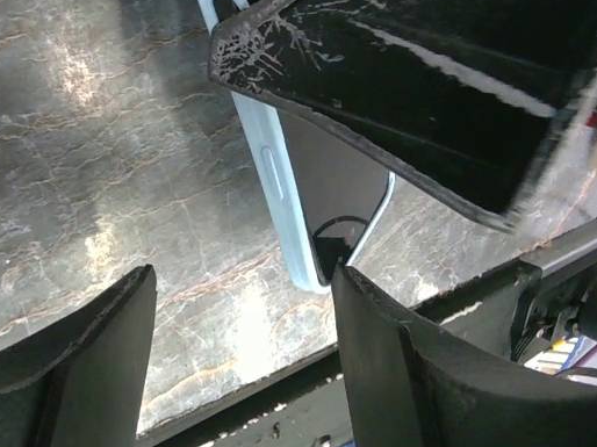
end effector lateral offset to the light blue phone case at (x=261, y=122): 5 mm to the right
forward reach from the gripper tips to the light blue phone case: 32 mm
